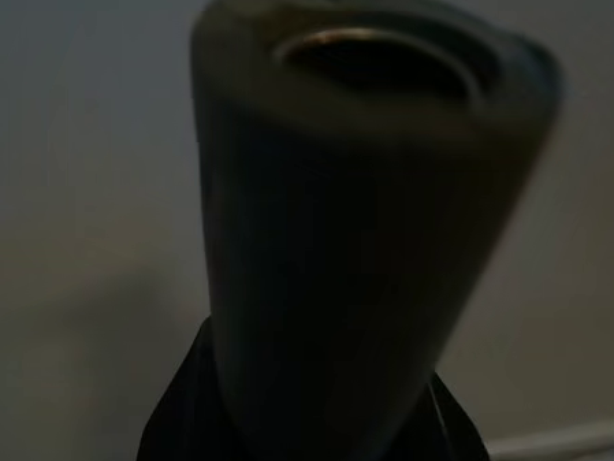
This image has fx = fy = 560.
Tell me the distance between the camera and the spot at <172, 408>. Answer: 0.069 meters
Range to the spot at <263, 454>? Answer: 0.067 meters
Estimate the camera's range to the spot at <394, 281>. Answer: 0.052 meters
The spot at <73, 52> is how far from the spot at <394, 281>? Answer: 0.223 meters
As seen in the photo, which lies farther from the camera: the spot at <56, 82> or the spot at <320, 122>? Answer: The spot at <56, 82>
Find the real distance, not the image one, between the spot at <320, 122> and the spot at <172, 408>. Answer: 0.042 meters
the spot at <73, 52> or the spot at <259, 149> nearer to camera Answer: The spot at <259, 149>
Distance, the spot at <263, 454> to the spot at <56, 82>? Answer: 0.222 meters
